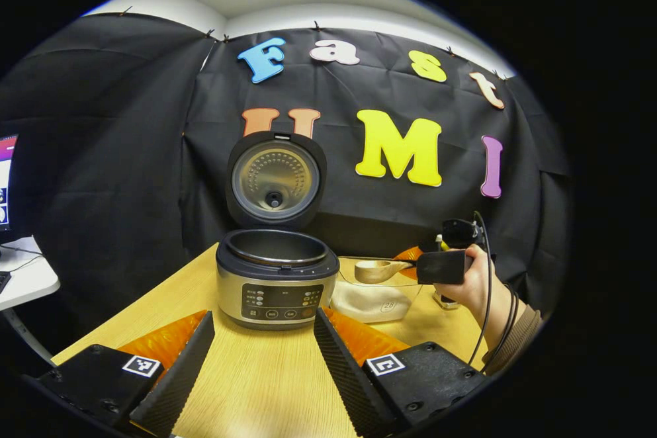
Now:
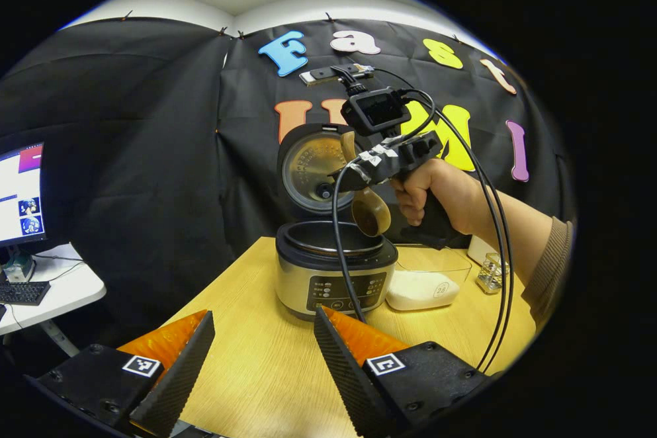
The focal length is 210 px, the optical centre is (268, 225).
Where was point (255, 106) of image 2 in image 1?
[224, 111]
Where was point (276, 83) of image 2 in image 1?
[248, 89]
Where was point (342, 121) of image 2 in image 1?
[306, 131]
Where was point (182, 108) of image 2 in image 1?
[153, 109]
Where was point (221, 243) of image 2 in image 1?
[177, 246]
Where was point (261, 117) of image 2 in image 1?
[227, 123]
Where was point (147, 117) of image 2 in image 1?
[119, 115]
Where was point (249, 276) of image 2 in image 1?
[196, 281]
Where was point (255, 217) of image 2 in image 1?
[213, 222]
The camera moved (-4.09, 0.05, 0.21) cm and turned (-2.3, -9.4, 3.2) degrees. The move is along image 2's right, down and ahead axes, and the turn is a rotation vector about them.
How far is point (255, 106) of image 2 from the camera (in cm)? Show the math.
Match in image 1: (224, 111)
Lens distortion: too large to triangulate
Estimated depth ≈ 76.2 cm
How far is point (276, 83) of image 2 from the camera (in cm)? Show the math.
Match in image 1: (248, 89)
Lens distortion: too large to triangulate
Estimated depth ≈ 71.6 cm
